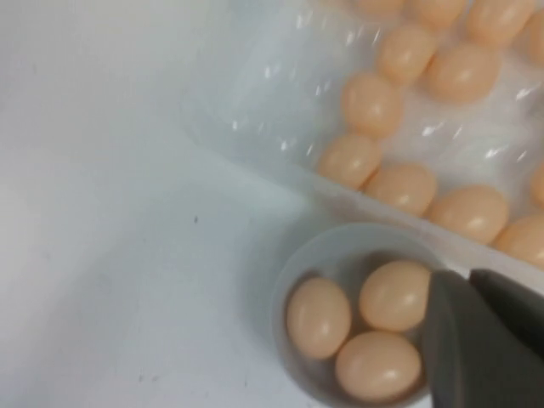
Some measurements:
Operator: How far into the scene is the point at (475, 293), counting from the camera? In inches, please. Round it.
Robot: 4 inches
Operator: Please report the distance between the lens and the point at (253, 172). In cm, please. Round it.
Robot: 43 centimeters
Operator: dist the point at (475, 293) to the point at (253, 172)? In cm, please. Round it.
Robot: 34 centimeters
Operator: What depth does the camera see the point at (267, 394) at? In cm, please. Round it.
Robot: 37 centimeters
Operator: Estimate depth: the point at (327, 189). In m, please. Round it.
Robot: 0.38 meters
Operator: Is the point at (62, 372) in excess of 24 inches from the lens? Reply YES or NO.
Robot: NO
